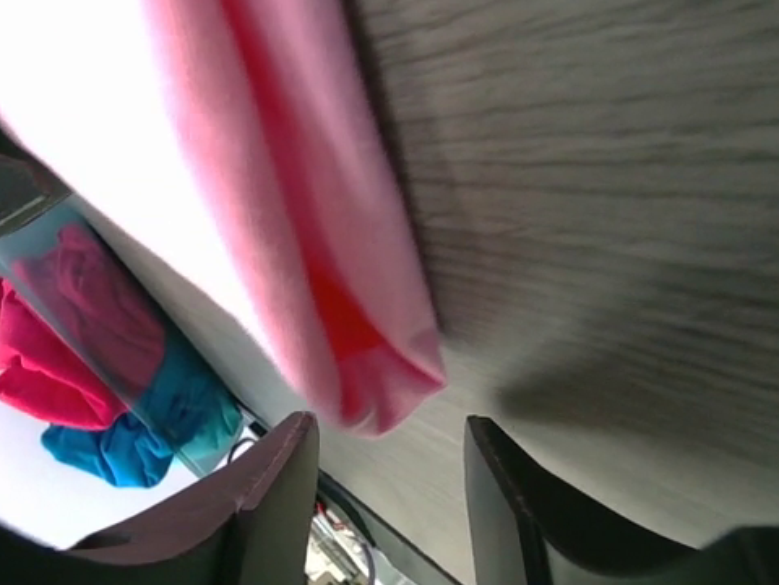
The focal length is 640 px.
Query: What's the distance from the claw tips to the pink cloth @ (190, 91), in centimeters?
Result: About 8.5cm.
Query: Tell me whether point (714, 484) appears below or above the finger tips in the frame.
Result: Below.
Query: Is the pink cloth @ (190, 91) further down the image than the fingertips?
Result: No.
